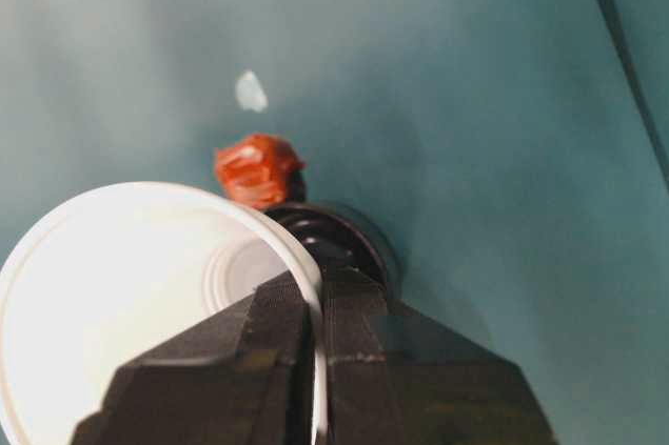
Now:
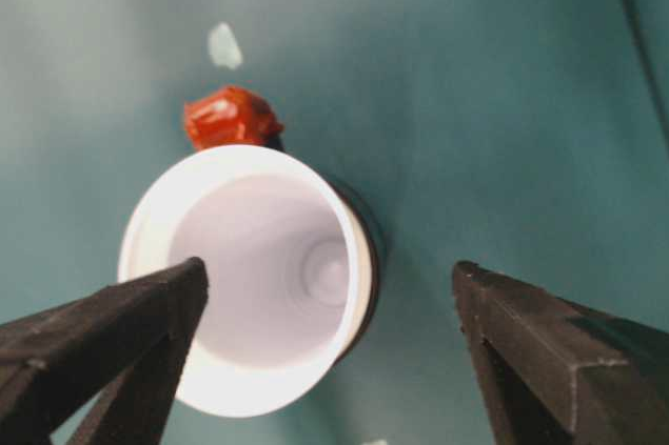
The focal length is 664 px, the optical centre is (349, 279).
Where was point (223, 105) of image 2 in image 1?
[250, 151]
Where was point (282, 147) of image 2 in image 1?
[304, 183]
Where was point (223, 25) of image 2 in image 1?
[249, 73]
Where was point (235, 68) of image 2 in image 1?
[260, 111]
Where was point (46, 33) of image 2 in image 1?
[91, 85]
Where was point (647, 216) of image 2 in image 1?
[642, 232]
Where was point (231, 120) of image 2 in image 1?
[257, 164]
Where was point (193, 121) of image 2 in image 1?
[223, 166]
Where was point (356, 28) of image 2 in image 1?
[368, 71]
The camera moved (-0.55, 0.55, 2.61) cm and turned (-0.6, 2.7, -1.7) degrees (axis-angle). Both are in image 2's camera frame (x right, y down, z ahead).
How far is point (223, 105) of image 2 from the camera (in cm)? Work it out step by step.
Same point in image 1: (250, 151)
Lens distortion: small
Corrected for the turn = (250, 151) rotated by (0.6, -2.7, 1.7) degrees = (222, 139)
Parallax in y = 139 - 105 = 34 px
Pixels from centre = 139 - 279 = -140 px
Depth = (focal length · move down - pixels from centre · move ahead) / parallax = (664 · 0.55 - (-140) · 2.61) / 34 = (365.2 - (-365.4)) / 34 = 730.6 / 34 = 21.5 cm
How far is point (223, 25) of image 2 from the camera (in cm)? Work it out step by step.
Same point in image 1: (249, 73)
Lens distortion: small
Corrected for the turn = (249, 73) rotated by (0.6, -2.7, 1.7) degrees = (223, 60)
Parallax in y = 60 - 25 = 35 px
Pixels from centre = 60 - 279 = -219 px
Depth = (focal length · move down - pixels from centre · move ahead) / parallax = (664 · 0.55 - (-219) · 2.61) / 35 = (365.2 - (-571.59)) / 35 = 936.79 / 35 = 26.8 cm
